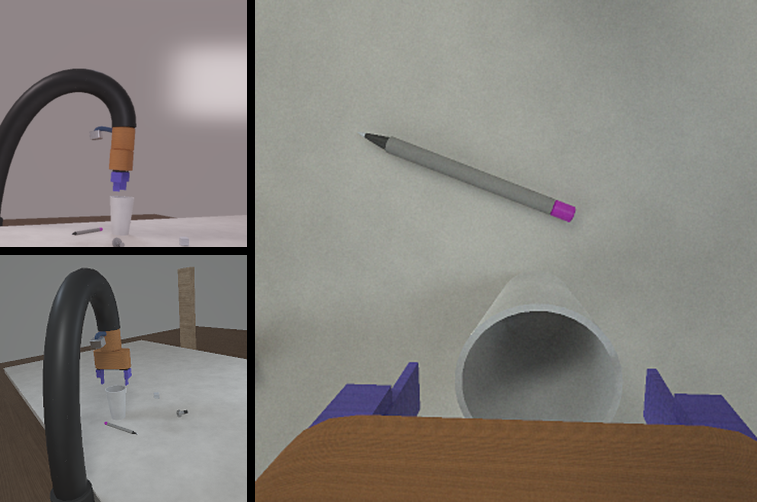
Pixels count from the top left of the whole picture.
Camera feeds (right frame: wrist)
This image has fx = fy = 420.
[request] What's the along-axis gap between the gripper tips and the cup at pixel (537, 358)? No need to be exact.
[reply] Approximately 0.09m.
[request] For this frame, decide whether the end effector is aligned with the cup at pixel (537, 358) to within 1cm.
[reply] No.
